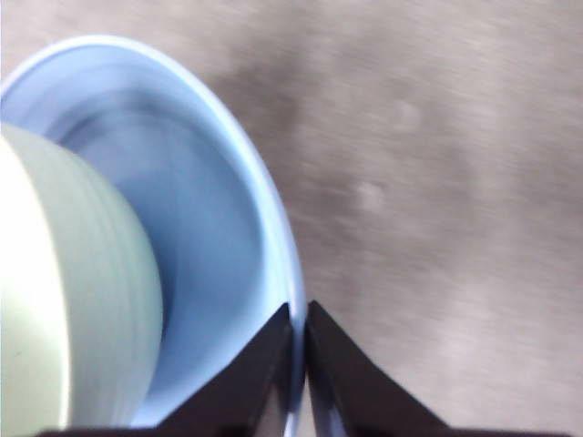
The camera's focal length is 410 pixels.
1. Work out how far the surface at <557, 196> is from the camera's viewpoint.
The surface at <557, 196> sits about 17.0 cm away.
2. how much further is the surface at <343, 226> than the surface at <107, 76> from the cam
Close to 6.3 cm.
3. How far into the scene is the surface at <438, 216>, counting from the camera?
Estimated at 19.1 cm.
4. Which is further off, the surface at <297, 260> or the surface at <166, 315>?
I'd go with the surface at <166, 315>.
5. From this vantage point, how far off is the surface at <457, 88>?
That's 19.6 cm.
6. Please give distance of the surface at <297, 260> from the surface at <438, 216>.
Approximately 10.7 cm.
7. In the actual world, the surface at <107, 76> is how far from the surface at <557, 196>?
Around 18.2 cm.
